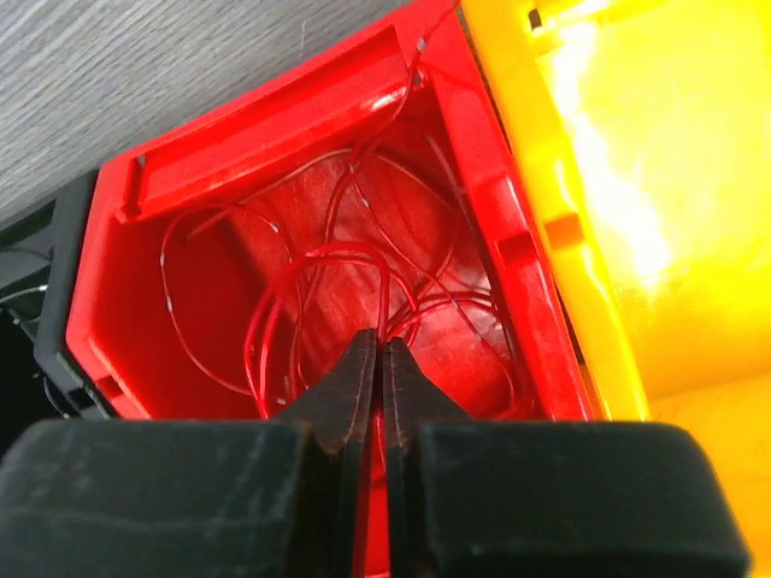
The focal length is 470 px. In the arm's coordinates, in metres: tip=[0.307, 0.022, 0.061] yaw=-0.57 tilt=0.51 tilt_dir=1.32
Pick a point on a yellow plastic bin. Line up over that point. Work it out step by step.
Yellow plastic bin: at (633, 101)
Spot straight below the gripper: (397, 296)
Gap right in the image: about 0.075 m
Gap up in the image: about 0.073 m
Image right, in the arm's axes = (cos(yaw), sin(yaw)) = (cos(-0.57), sin(-0.57)) = (0.842, -0.540)
Image up, in the arm's axes = (-sin(yaw), cos(yaw)) = (0.540, 0.842)
Move = gap right * image right + gap up * image up = 0.075 * (0.842, -0.540) + 0.073 * (0.540, 0.842) = (0.103, 0.021) m
New position = tip + move = (0.307, 0.022) + (0.103, 0.021) = (0.410, 0.043) m
Length of the move = sqrt(0.103^2 + 0.021^2) = 0.105 m
Already lined up (within 0.02 m)? 0.105 >= 0.02, so no
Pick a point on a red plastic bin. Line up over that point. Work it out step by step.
Red plastic bin: at (311, 113)
Spot straight below the gripper: (397, 296)
Gap right in the image: about -0.018 m
Gap up in the image: about 0.069 m
Image right, in the arm's axes = (cos(yaw), sin(yaw)) = (cos(-0.57), sin(-0.57)) = (0.842, -0.540)
Image up, in the arm's axes = (-sin(yaw), cos(yaw)) = (0.540, 0.842)
Move = gap right * image right + gap up * image up = -0.018 * (0.842, -0.540) + 0.069 * (0.540, 0.842) = (0.022, 0.068) m
New position = tip + move = (0.307, 0.022) + (0.022, 0.068) = (0.329, 0.090) m
Length of the move = sqrt(0.022^2 + 0.068^2) = 0.071 m
Already lined up (within 0.02 m)? 0.071 >= 0.02, so no
